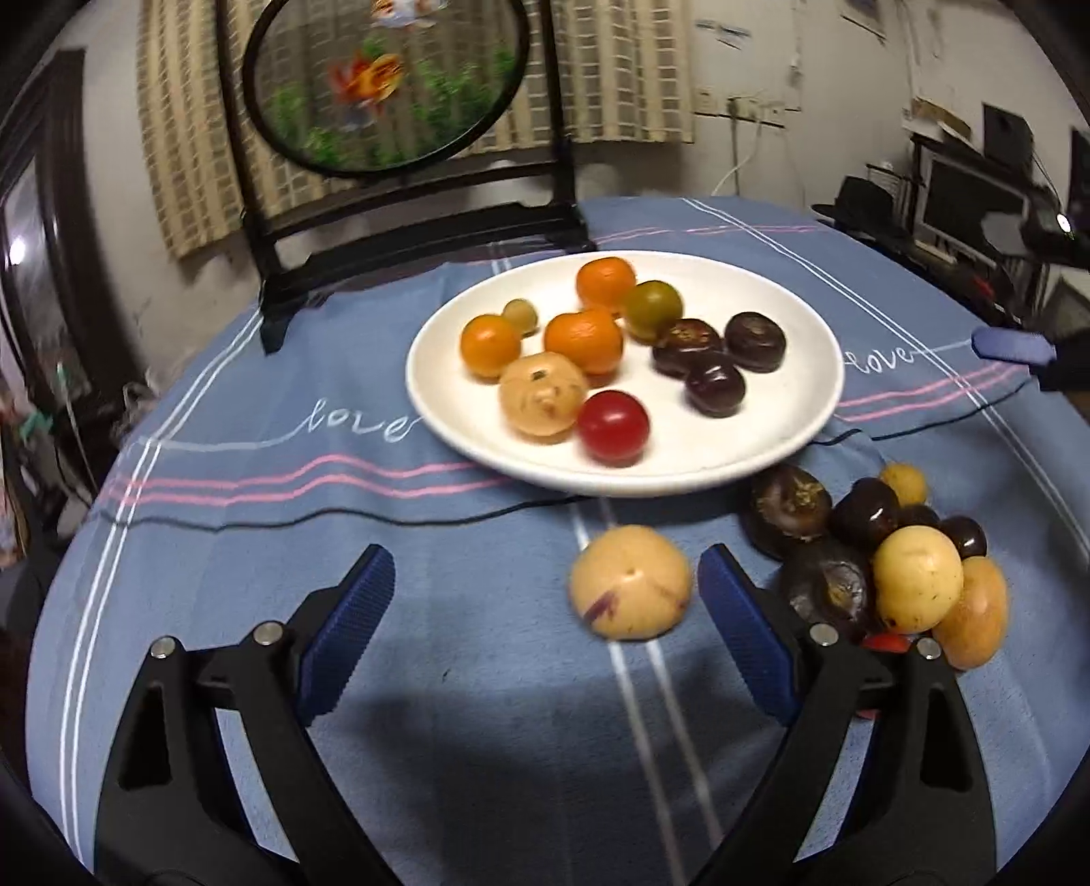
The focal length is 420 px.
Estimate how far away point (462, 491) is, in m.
0.191
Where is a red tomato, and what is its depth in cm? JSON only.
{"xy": [614, 428], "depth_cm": 17.4}
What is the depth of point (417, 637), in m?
0.133
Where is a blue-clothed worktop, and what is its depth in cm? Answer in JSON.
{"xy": [477, 716], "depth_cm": 11.3}
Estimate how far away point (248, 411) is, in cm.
25.8
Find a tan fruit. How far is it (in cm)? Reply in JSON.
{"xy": [631, 583], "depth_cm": 12.4}
